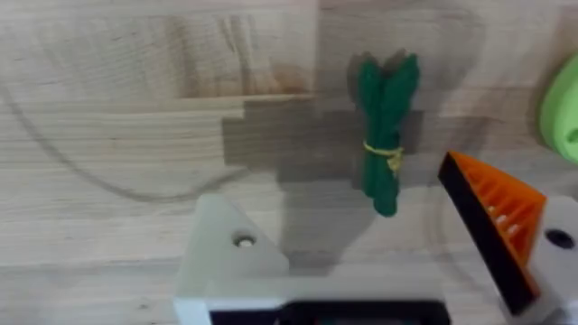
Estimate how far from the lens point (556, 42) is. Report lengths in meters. Approx. 0.210 meters
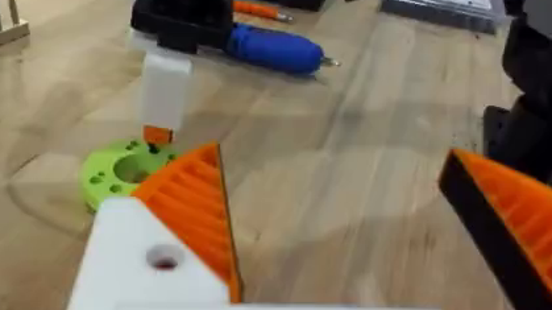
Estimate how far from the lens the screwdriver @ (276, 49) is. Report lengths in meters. Approx. 0.580 meters
